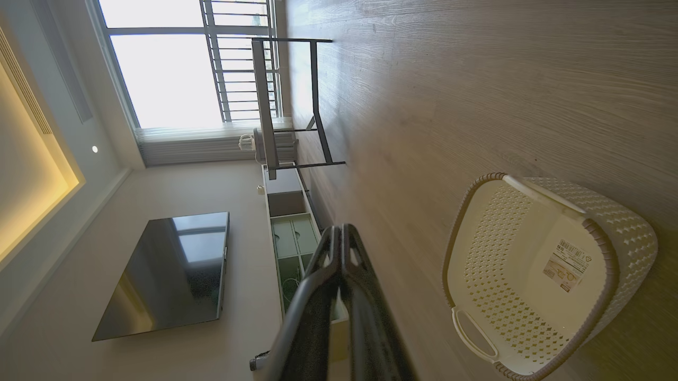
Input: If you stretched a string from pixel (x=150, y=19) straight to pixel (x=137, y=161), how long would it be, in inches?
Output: approximately 66.3 inches
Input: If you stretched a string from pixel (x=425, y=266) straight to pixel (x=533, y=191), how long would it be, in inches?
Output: approximately 23.5 inches
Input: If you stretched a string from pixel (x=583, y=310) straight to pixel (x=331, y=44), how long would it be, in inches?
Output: approximately 65.6 inches
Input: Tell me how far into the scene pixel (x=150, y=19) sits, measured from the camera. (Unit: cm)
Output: approximately 290.7 centimetres
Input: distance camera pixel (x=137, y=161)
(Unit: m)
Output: approximately 3.302 metres
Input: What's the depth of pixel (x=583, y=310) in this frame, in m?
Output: approximately 0.395 metres
